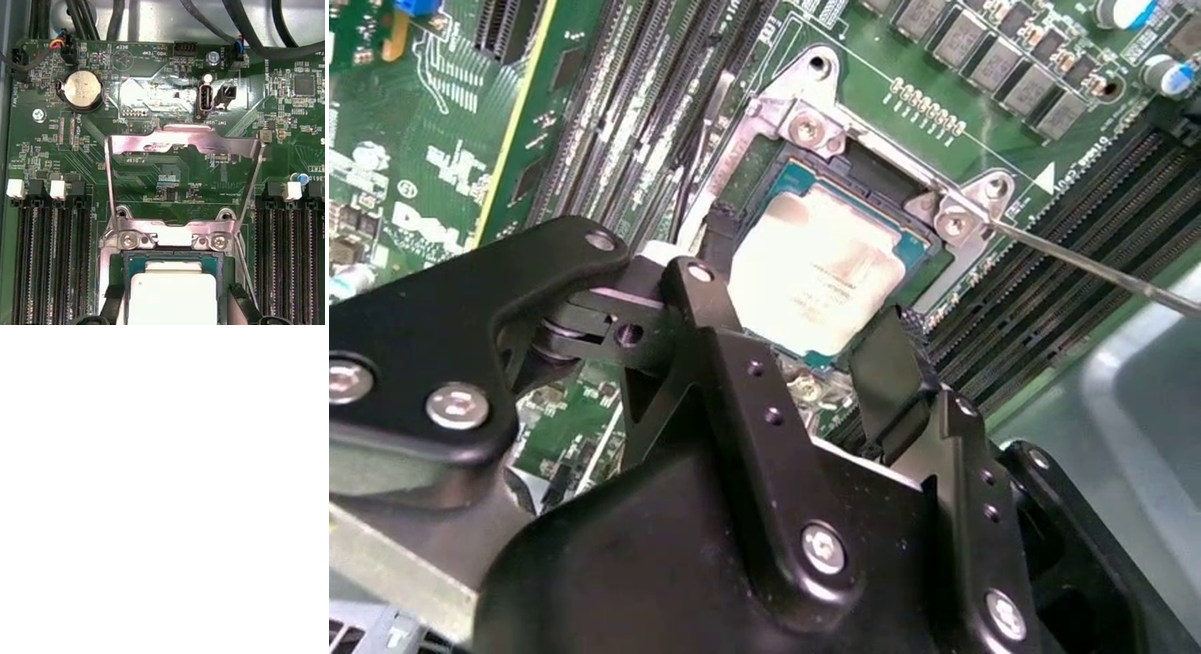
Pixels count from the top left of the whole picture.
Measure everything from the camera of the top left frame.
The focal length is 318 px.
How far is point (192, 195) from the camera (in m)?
0.17
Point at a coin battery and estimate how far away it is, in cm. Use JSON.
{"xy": [81, 91], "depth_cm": 16.7}
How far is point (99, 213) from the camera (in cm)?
16.7
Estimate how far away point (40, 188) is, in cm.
15.1
